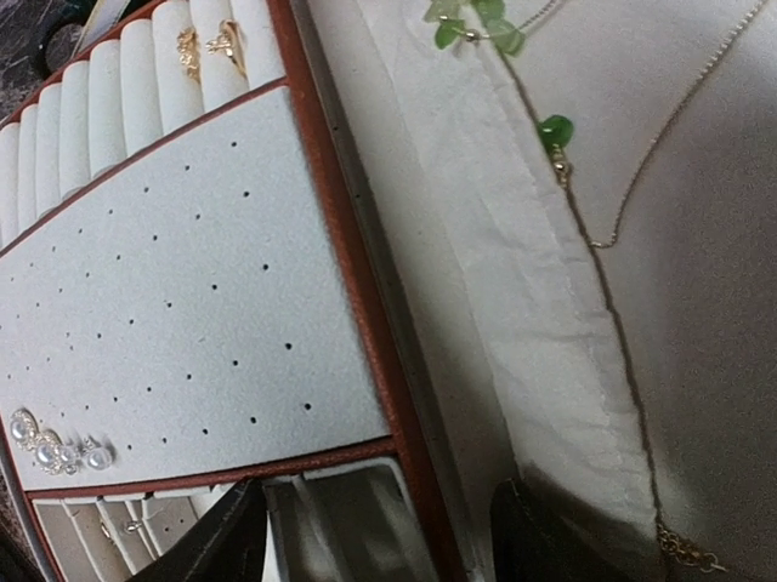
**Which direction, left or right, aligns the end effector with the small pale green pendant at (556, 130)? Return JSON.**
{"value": "right"}

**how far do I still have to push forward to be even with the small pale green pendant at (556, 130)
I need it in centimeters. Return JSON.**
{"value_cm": 1.1}

